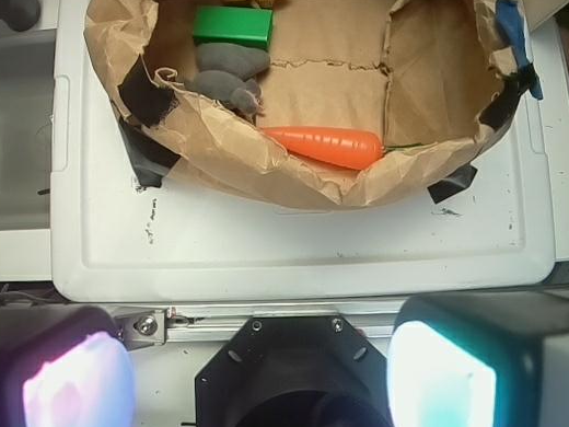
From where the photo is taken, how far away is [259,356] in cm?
26.1

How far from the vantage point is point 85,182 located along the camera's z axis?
0.918 feet

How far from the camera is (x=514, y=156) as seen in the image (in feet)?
1.00

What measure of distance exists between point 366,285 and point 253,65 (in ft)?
0.62

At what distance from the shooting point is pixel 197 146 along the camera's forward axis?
0.18m

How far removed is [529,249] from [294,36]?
258 mm

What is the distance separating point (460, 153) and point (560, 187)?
19.5 centimetres

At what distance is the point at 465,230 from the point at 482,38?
14.6cm

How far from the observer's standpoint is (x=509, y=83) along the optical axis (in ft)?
0.59

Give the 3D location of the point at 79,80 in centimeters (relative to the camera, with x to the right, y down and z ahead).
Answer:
(-17.4, -11.3, 28.4)

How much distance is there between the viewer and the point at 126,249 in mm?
278

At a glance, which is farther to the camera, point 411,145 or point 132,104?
point 411,145

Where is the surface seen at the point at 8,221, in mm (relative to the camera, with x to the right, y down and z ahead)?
(-245, 8, 290)

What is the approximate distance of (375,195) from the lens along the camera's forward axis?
0.18 meters

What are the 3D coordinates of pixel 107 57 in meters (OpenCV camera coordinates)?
(-0.092, -0.082, 0.176)

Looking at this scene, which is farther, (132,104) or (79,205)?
(79,205)

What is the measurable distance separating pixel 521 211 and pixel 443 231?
0.226 feet

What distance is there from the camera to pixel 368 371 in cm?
26.8

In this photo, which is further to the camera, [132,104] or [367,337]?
[367,337]

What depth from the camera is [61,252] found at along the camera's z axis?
275 mm

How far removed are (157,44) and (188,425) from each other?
31.2cm
